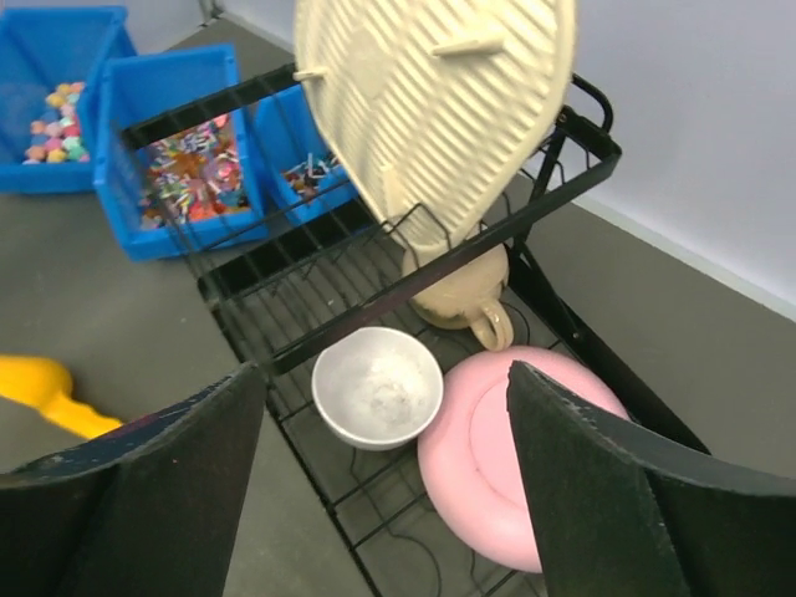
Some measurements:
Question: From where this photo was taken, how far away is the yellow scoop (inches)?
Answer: The image puts the yellow scoop at a depth of 17.2 in.

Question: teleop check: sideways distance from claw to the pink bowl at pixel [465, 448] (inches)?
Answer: Relative to the jaws, the side-to-side position of the pink bowl at pixel [465, 448] is 2.4 in to the right.

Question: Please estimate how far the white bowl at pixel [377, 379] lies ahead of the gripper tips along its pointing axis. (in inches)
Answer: Ignoring sideways offset, the white bowl at pixel [377, 379] is ahead of the fingertips along the gripper's axis by 6.3 in.

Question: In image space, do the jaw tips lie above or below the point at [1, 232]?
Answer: In the photo, the jaw tips are below the point at [1, 232].

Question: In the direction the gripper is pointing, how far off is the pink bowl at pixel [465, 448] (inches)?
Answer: Projected onto the approach axis, the distance from the fingertips to the pink bowl at pixel [465, 448] comes to 3.4 in.

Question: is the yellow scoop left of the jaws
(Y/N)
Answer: Y.

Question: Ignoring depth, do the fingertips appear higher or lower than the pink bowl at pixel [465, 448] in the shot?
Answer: The fingertips are higher in the shot.

